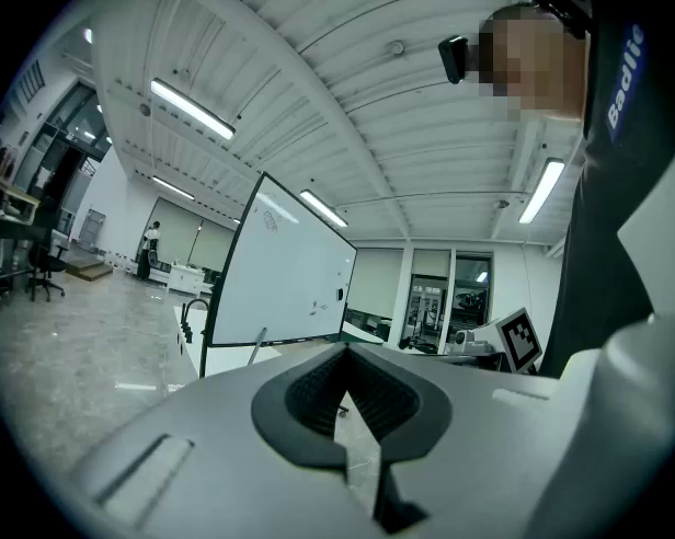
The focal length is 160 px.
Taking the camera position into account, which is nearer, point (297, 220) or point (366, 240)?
point (297, 220)

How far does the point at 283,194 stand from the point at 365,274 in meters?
3.30

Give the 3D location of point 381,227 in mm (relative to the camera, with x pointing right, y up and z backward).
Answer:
(986, 942, -3513)

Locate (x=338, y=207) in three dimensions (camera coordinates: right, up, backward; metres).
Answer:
(0.005, 1.225, -3.123)

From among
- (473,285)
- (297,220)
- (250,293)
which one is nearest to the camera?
(250,293)

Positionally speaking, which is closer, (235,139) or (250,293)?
(250,293)

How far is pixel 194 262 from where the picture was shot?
4051mm

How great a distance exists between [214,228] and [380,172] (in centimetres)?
498.3

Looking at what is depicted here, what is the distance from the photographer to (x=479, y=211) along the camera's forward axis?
2.03 metres

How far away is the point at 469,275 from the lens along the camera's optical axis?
9.304 feet

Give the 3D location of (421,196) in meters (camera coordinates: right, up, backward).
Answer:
(1.233, 1.077, -2.132)

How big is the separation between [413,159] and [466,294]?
9.114ft

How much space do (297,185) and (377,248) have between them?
2.32 meters

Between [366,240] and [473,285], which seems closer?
[473,285]

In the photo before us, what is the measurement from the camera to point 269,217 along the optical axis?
82.4cm

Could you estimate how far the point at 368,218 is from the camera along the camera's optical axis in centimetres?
327.5

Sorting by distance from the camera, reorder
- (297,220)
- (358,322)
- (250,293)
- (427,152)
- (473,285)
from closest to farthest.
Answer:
(250,293), (297,220), (427,152), (473,285), (358,322)

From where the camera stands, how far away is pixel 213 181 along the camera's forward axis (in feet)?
9.60

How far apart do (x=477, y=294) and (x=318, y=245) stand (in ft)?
11.06

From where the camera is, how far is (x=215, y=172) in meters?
2.59

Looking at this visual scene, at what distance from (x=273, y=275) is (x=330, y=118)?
4.820 ft

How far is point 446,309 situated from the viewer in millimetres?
2814

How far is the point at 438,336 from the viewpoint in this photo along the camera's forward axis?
2.84 meters
